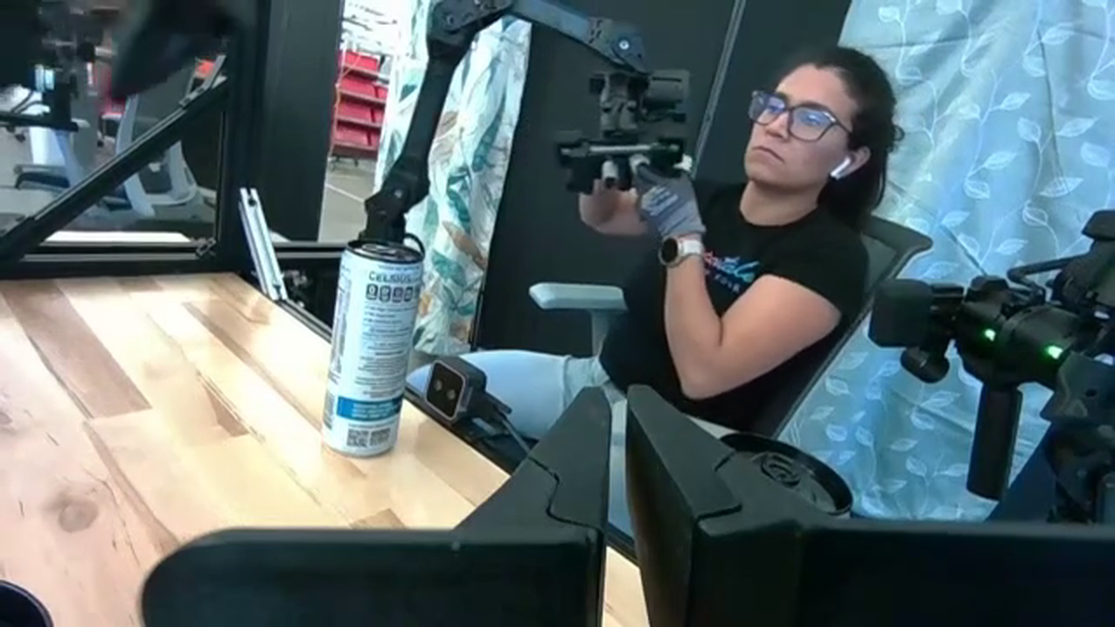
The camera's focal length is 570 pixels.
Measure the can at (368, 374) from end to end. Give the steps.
Actual size ≈ 16.1 cm
Opposite edges: (358, 454), (385, 244)
Size in pixels = sqrt((385 - 358)^2 + (454 - 244)^2) = 212 px
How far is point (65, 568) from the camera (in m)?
0.286
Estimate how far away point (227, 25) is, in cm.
36.5
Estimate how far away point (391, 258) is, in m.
0.396
